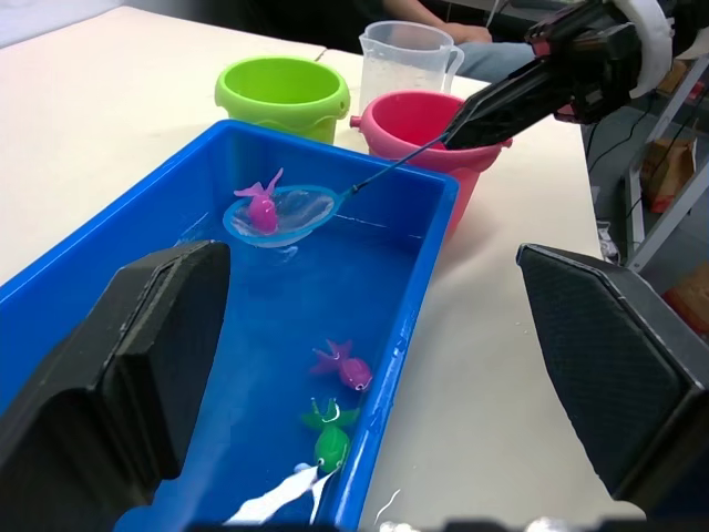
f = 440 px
**Question:** Depth to the pink bucket seen at [427, 124], please. Spell it out.
**Answer:** seventeen inches

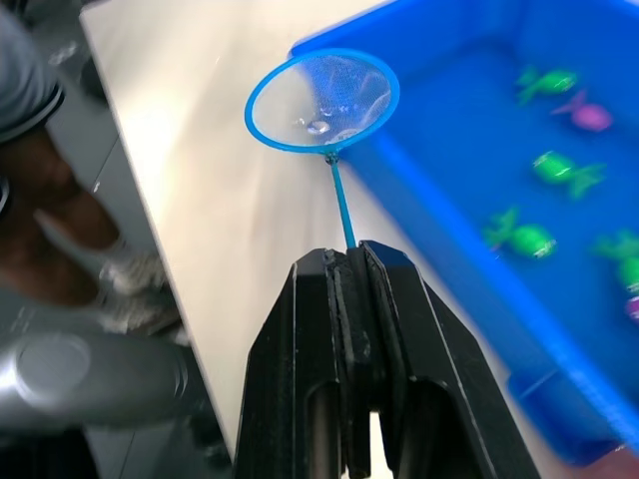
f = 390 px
**Question:** Depth to the point at [126, 399], please. Spell it out.
**Answer:** fifteen inches

